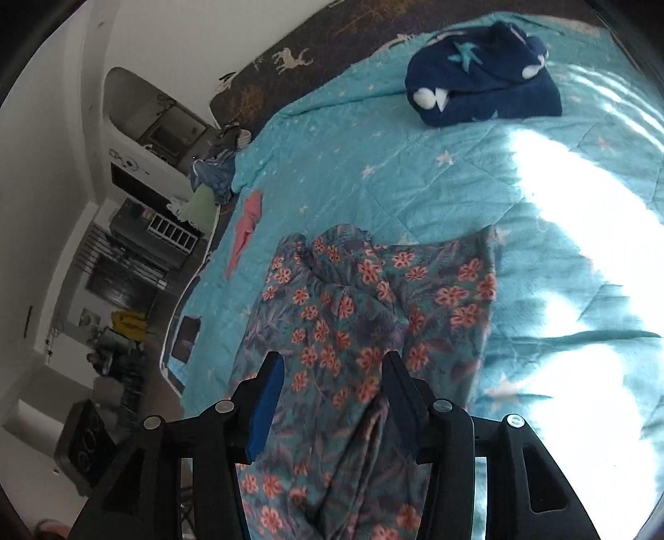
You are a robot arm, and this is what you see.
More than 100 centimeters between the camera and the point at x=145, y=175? Yes
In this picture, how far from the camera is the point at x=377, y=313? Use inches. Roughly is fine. 7 inches
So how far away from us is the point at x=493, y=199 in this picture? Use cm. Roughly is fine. 18 centimeters
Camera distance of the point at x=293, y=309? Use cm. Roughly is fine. 24 centimeters
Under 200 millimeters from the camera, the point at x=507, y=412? Yes
